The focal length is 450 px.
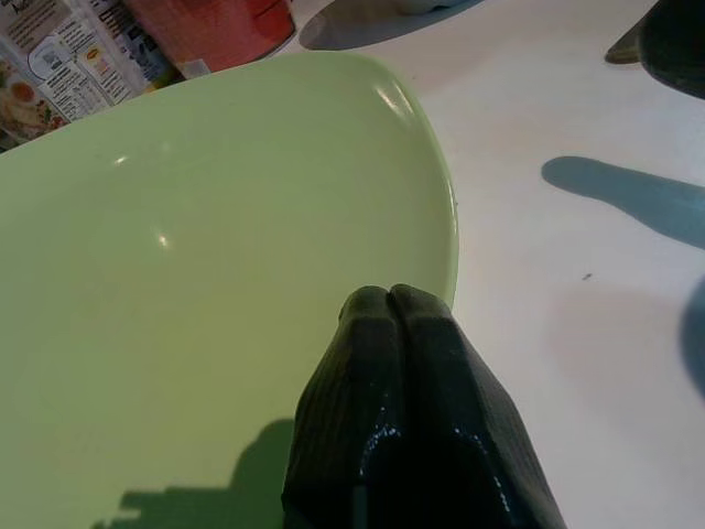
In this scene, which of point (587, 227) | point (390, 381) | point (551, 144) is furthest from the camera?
point (551, 144)

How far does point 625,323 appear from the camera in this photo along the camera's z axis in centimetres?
10.8

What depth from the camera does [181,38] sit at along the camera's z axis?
1.038 feet

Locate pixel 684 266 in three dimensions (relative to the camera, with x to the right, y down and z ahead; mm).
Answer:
(84, -1, 113)

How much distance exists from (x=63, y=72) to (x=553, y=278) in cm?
34.9

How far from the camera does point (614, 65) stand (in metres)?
0.177

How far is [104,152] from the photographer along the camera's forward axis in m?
0.212

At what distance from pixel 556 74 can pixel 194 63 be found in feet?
0.856

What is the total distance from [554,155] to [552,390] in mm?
89

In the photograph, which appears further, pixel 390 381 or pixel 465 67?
pixel 465 67

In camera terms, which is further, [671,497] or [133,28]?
[133,28]

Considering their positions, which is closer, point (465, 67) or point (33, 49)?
point (465, 67)

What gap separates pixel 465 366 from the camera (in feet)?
0.222

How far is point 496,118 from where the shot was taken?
18.1 cm

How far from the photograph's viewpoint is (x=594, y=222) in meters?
0.132

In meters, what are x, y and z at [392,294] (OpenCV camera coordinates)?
(0.008, 0.006, 0.101)

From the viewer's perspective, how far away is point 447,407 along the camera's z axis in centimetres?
6.1

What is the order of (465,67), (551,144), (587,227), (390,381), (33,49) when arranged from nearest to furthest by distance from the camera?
(390,381)
(587,227)
(551,144)
(465,67)
(33,49)

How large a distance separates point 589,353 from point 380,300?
5.3cm

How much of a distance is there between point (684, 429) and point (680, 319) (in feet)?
0.090

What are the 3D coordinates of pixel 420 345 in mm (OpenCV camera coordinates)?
(10, 12, 71)

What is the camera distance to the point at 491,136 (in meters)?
0.173

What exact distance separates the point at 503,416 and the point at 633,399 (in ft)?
0.157
